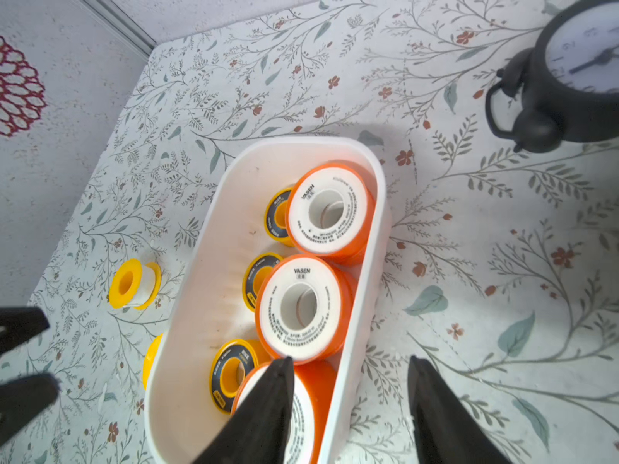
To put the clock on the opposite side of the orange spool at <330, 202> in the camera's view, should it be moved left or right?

left

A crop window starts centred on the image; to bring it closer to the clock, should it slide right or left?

right

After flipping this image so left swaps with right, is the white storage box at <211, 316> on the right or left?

right

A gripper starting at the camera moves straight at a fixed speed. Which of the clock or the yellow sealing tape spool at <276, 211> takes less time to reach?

the clock

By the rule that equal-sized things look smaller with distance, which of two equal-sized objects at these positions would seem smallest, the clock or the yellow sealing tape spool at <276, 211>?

the yellow sealing tape spool

